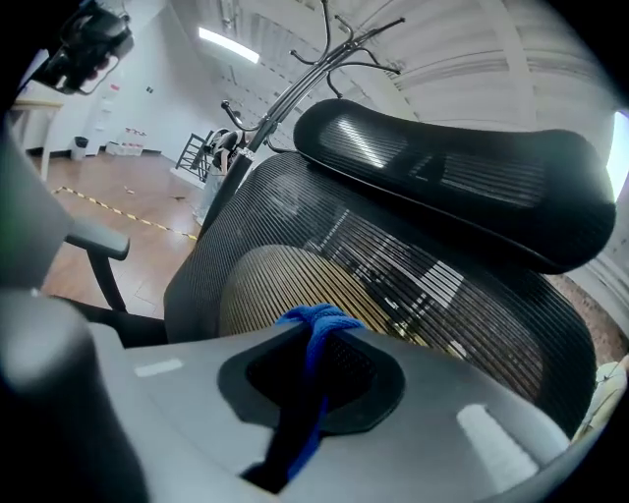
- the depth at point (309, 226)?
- 6.7 inches
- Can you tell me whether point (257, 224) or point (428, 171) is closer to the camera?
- Point (428, 171)
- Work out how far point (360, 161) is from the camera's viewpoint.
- 6.1 inches
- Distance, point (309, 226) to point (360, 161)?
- 3.8 inches
